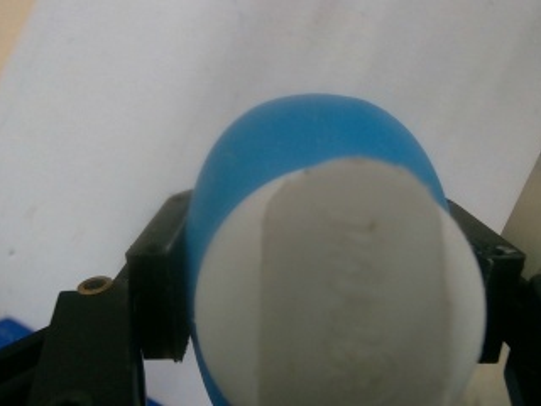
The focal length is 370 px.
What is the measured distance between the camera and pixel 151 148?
354 mm

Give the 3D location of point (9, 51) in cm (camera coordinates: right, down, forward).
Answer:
(-26.3, -15.2, 36.7)

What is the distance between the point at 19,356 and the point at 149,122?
1.034 ft

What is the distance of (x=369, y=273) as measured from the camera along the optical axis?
0.059m

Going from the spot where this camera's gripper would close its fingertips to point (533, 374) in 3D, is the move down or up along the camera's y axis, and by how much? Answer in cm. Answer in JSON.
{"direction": "down", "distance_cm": 2.5}

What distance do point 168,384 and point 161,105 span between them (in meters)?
0.266

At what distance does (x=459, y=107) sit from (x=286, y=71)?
163 millimetres

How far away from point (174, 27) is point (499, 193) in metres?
0.343

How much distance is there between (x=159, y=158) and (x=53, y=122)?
0.115m

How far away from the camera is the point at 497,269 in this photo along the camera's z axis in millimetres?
75

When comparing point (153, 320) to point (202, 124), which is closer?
point (153, 320)

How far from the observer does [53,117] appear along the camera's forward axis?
0.361 meters

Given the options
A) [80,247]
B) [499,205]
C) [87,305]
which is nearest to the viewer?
[87,305]

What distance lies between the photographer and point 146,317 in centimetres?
7.7

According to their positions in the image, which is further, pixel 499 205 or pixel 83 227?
pixel 83 227

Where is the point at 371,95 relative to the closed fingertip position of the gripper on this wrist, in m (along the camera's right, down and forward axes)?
(0.084, -0.108, 0.228)

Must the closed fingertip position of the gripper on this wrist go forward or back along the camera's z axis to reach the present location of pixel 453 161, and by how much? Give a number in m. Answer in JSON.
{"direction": "forward", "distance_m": 0.221}

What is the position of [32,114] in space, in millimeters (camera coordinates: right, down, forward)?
(-236, -88, 363)

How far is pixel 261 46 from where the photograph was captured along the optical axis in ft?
1.148

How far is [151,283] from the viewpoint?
0.075 m

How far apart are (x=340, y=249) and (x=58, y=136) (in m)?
0.380

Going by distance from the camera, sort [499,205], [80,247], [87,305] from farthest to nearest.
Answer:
[80,247], [499,205], [87,305]

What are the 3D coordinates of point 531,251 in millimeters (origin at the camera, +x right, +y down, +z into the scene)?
(326, 60, 454)

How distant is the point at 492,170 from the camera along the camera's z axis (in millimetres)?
333

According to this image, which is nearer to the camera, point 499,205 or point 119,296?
point 119,296

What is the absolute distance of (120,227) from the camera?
1.158 feet

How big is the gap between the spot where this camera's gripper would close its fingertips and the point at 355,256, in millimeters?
55
